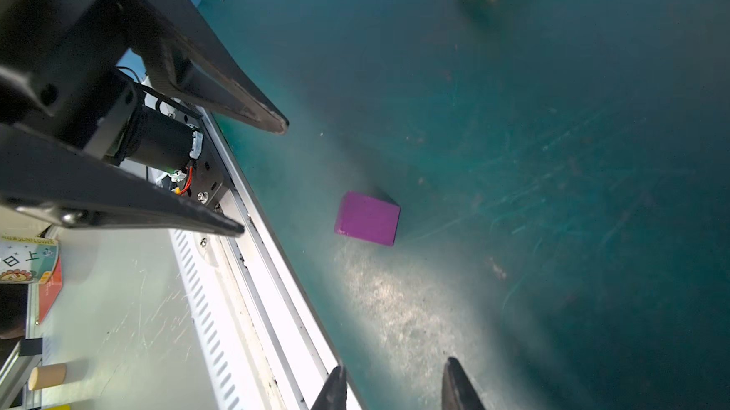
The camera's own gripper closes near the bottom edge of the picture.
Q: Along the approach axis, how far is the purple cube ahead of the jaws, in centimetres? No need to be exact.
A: approx. 12 cm
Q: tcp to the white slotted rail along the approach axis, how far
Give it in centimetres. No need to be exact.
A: approx. 15 cm
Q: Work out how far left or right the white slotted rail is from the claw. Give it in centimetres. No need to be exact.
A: left: 12 cm
